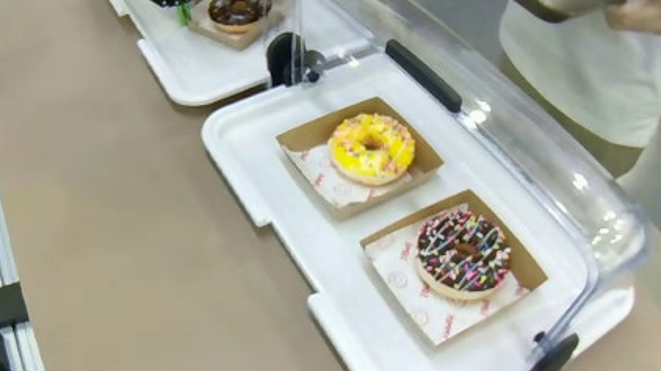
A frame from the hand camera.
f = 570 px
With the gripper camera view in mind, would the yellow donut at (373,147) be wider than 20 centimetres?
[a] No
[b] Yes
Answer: [a]
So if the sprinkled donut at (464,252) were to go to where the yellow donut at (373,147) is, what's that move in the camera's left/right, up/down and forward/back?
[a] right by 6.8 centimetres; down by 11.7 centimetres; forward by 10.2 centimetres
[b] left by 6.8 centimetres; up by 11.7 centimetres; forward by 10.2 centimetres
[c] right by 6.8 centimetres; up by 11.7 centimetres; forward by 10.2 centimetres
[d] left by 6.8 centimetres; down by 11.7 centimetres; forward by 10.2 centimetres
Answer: [b]
